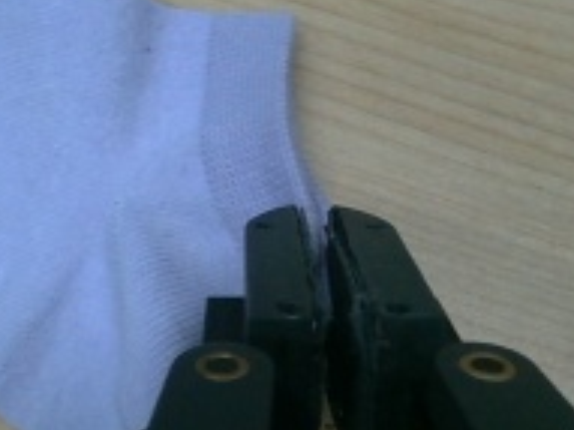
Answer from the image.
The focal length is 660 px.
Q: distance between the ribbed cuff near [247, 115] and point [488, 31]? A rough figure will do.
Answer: That's roughly 2 inches.
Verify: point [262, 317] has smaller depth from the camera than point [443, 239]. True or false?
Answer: true
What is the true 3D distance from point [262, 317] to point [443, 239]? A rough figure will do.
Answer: Approximately 2 inches.
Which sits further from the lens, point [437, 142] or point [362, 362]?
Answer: I think point [437, 142].
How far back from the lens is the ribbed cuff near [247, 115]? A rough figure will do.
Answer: It's about 5 inches away.
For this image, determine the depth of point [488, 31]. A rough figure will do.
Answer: Its depth is about 5 inches.
